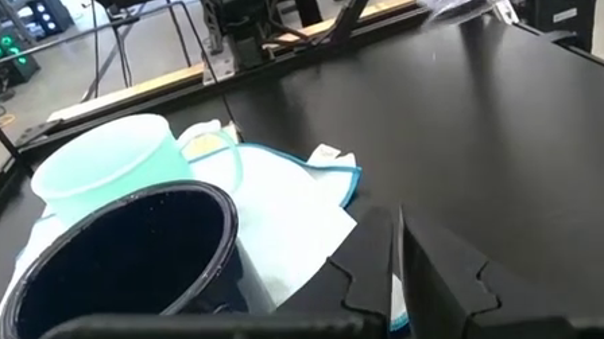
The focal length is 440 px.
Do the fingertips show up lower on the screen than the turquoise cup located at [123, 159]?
Yes.

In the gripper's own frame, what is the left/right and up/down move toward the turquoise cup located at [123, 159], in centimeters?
To line the gripper up with the turquoise cup located at [123, 159] in its own frame, it should move 15.5 centimeters to the left and 4.1 centimeters down.

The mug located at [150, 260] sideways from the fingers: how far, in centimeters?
For the mug located at [150, 260]: 12.3 centimeters to the left.

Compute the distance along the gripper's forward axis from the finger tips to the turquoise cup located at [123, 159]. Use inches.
Estimated 6.1 inches.

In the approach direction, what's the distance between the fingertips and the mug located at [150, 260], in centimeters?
About 10.6 centimeters along the axis.

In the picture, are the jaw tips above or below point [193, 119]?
In the picture, the jaw tips are below point [193, 119].

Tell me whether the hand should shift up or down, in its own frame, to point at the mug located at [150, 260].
For pointing at the mug located at [150, 260], the required vertical shift in gripper coordinates is down.

